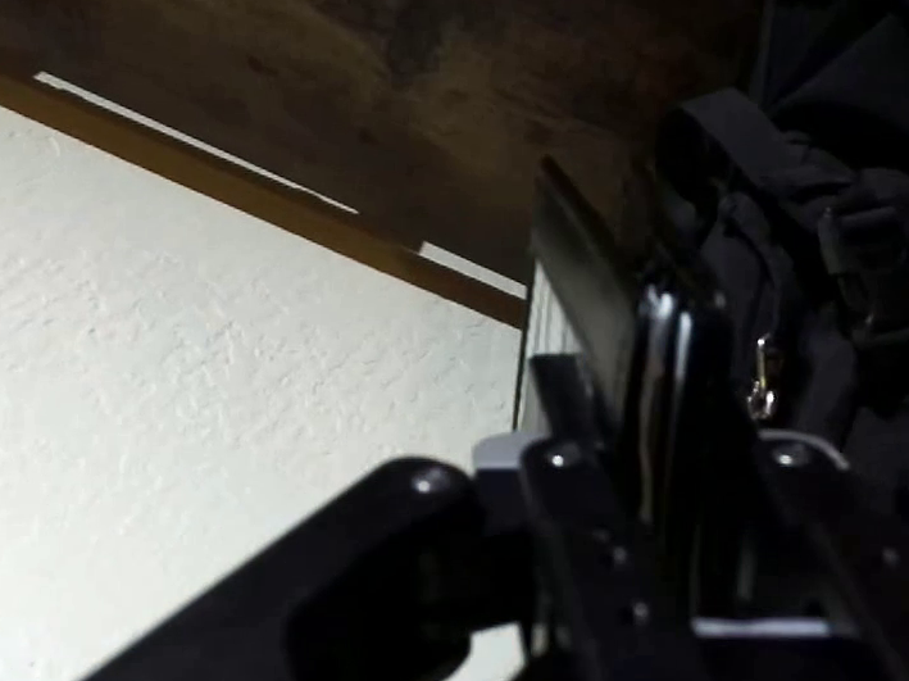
Question: The buckle @ x=863, y=235 — how wide is it in reality in centimetres? No need to be exact.
Answer: around 2 cm

Question: Can you tell how far the buckle @ x=863, y=235 is from the camera in centimetres? No need to be exact.
Answer: around 29 cm

Question: What does the buckle @ x=863, y=235 measure lengthwise in centimetres? No need to be exact.
Answer: around 4 cm

